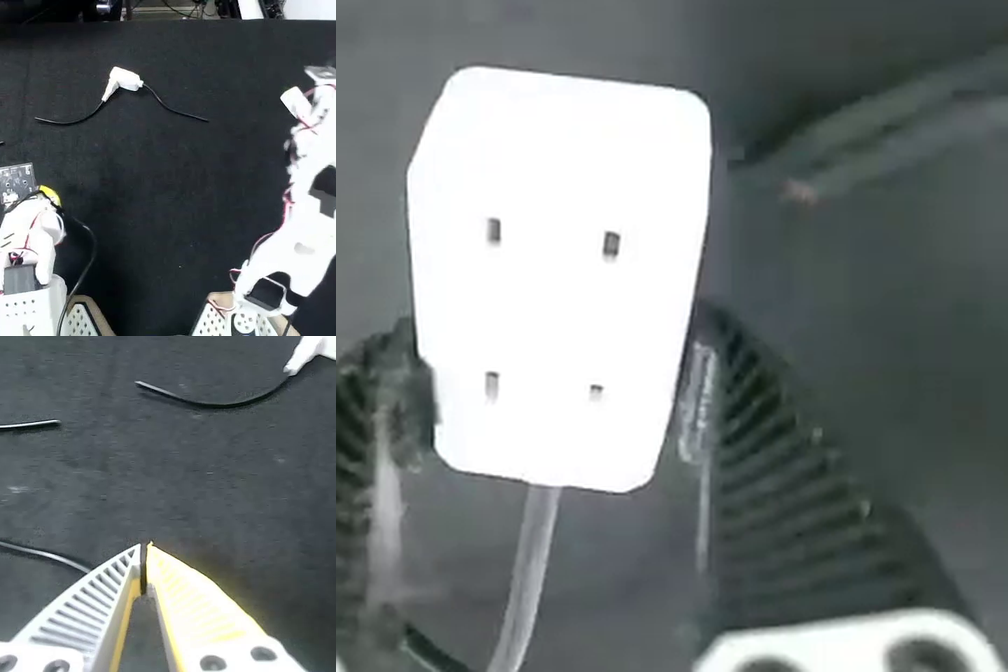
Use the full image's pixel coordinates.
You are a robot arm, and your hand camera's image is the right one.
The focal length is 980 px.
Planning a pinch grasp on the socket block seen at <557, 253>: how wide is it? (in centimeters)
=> roughly 3 cm
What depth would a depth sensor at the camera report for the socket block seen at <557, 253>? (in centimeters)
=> The socket block seen at <557, 253> sits about 11 cm away.
